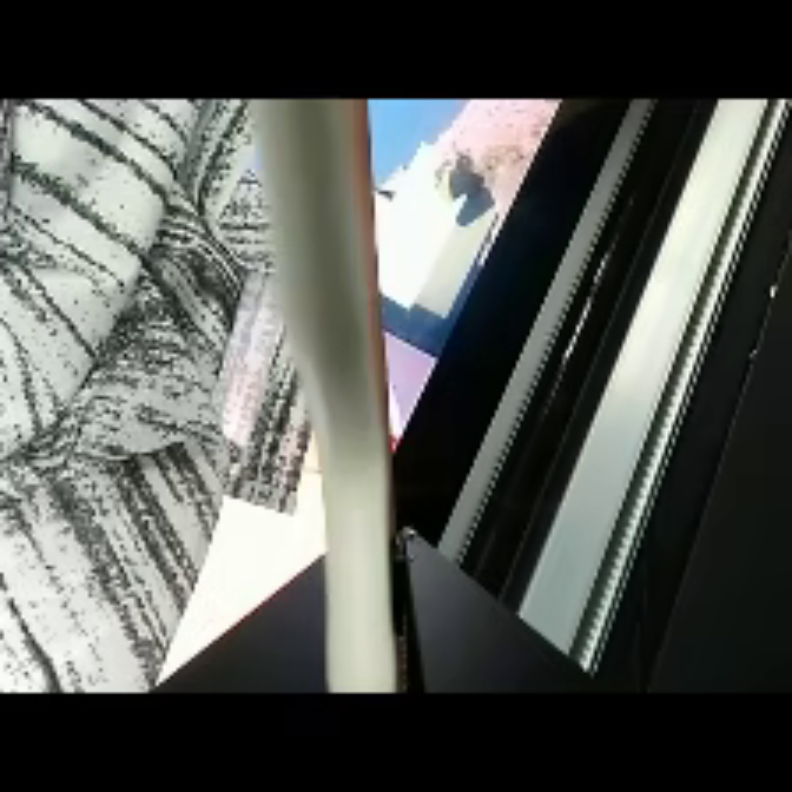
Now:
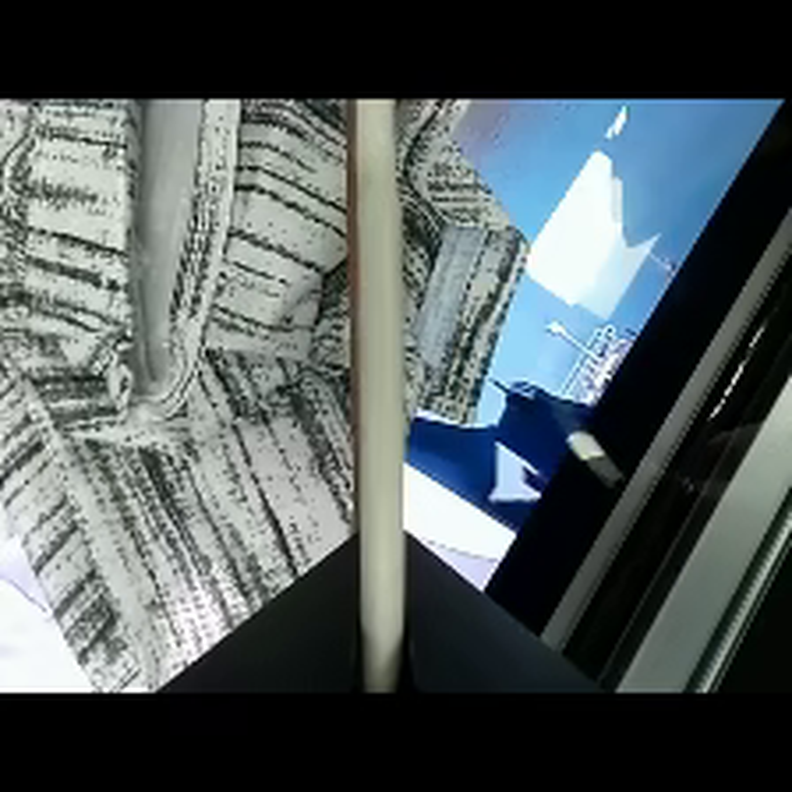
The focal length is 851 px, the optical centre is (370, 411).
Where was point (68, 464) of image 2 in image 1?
out of view
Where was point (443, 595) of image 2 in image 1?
on the gripper
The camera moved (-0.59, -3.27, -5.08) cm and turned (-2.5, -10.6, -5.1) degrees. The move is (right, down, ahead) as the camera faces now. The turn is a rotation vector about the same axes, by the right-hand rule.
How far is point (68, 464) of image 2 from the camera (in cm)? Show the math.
In image 1: out of view, so can't triangulate
Depth ≈ 33.7 cm
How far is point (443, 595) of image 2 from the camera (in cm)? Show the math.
In image 1: it moves with the camera, so can't triangulate
Depth ≈ 13.1 cm
